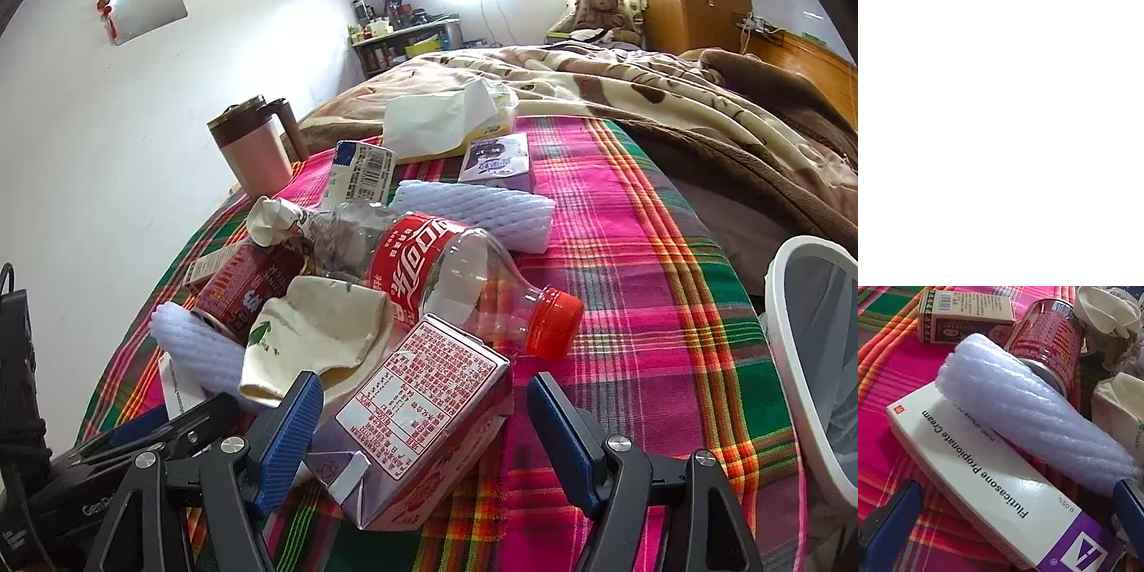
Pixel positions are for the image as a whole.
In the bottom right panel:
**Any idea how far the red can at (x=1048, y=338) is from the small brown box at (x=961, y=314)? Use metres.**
0.067 m

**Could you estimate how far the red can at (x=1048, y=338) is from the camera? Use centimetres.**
12.6 cm

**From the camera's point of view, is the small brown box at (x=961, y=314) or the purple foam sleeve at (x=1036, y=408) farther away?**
the small brown box

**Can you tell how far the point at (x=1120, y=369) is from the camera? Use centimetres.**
16.3 cm

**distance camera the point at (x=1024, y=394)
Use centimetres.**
9.9 cm

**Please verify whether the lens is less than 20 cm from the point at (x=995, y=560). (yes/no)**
yes

